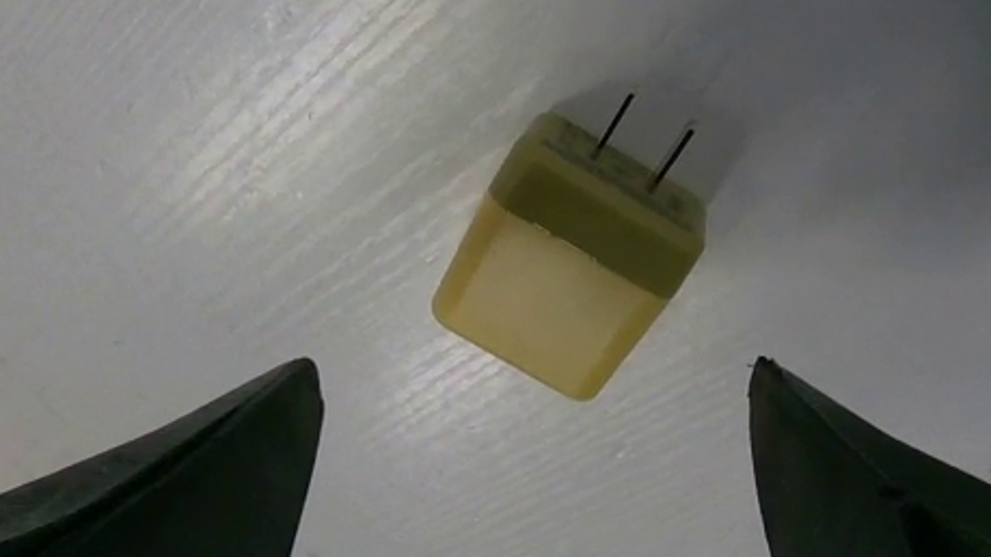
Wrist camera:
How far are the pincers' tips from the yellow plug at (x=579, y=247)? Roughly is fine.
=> about 0.03m
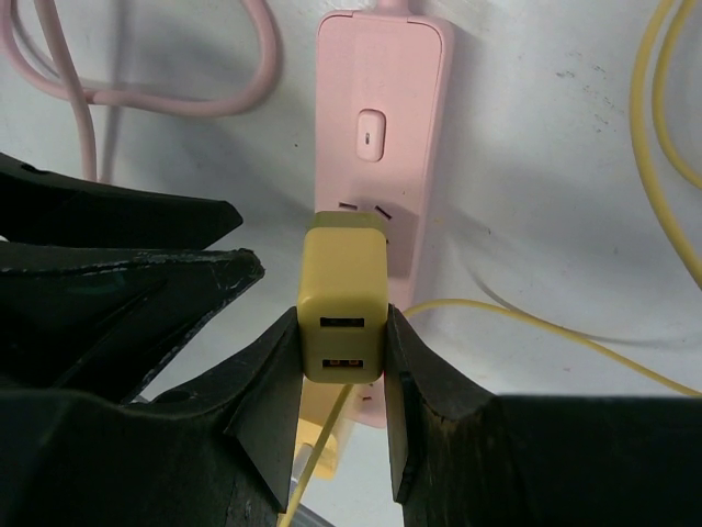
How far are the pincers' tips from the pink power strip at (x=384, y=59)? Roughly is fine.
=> about 0.08m
